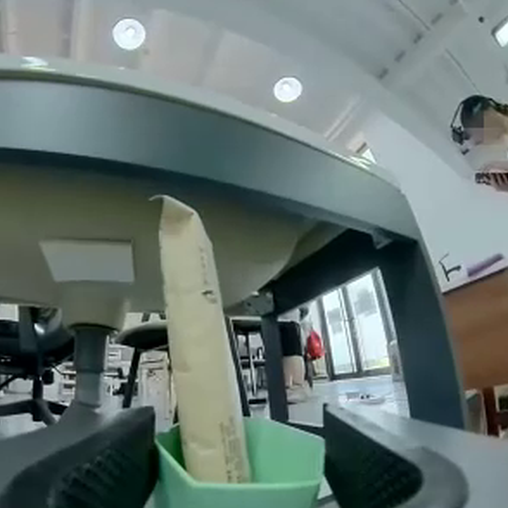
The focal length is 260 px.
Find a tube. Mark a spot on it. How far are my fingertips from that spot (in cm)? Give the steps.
Where the fingertips would meet: pixel (257, 404), depth: about 11.0 cm
Tube: pixel (206, 342), depth: about 11.4 cm
Ahead = object depth - fingertip depth = 11.4 - 11.0 = 0.4 cm
Right of the fingertips: about -2.3 cm
Down from the fingertips: about -2.7 cm
Distance = sqrt(ahead^2 + right^2 + down^2) = sqrt(0.4^2 + (-2.3)^2 + (-2.7)^2) = 3.6 cm
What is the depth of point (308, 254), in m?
0.458
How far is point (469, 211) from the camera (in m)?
2.655
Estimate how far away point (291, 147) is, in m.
0.216
